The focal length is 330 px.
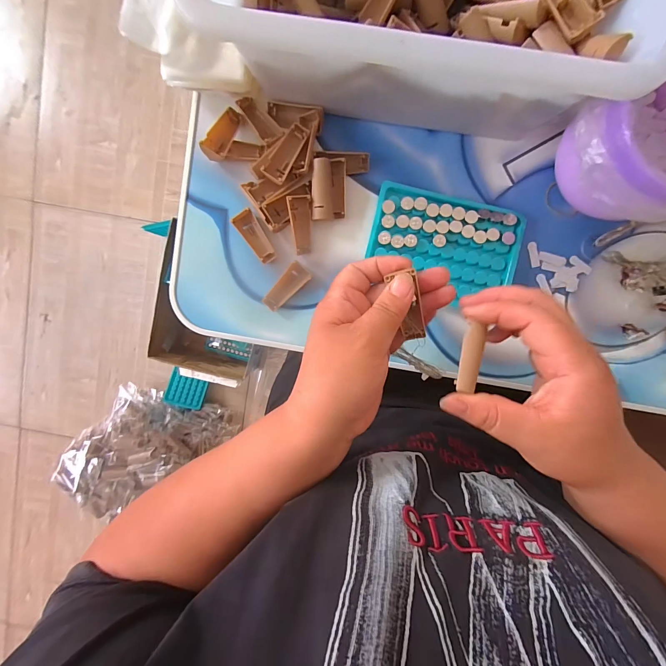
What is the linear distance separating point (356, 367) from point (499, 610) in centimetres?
13.8

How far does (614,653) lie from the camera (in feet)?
0.485

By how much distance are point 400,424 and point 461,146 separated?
0.258m

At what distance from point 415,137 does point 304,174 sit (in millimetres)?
107

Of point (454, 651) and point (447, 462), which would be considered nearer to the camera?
point (454, 651)

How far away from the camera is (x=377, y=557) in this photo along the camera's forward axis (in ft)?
0.555

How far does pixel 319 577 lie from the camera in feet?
0.554

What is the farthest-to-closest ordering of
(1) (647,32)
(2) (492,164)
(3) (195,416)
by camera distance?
(3) (195,416)
(2) (492,164)
(1) (647,32)

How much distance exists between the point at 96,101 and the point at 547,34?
1.042 metres

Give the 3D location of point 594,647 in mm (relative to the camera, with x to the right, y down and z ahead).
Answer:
(120, 144, 150)

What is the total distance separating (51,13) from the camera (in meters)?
0.795

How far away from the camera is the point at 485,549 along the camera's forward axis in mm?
181

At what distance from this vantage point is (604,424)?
0.573ft

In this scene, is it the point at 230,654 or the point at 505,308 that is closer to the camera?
the point at 230,654

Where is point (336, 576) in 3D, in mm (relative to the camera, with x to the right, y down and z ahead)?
(2, 124, 167)

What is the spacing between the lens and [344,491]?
0.205 metres

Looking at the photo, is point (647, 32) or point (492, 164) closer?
point (647, 32)

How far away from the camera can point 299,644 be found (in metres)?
0.147

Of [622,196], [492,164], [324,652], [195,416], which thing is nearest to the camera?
[324,652]

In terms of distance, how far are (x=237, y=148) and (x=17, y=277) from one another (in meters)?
0.926

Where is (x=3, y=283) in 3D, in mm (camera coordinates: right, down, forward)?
(-864, -131, 856)

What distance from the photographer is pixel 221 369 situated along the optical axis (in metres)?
0.763

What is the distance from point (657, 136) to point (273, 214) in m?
0.326
